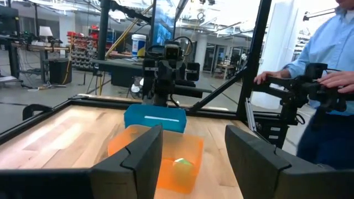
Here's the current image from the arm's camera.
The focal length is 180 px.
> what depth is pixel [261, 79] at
75.0 centimeters.
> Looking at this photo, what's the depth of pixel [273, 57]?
301.0 centimeters.
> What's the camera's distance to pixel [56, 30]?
366.9 centimeters.
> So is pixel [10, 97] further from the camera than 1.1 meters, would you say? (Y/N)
Y.
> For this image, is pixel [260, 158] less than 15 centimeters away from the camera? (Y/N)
Y.
